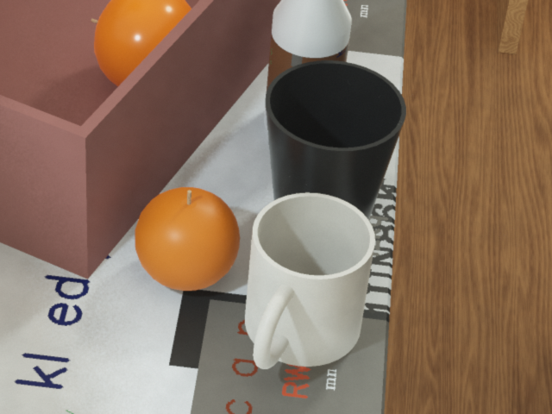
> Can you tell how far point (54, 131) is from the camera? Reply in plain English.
Point (54, 131) appears at a camera distance of 90.5 cm.
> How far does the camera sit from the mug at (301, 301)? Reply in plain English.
The range from the camera to the mug at (301, 301) is 89.9 cm.
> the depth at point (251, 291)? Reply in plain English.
Along the camera's viewing axis, point (251, 291) is 92.9 cm out.
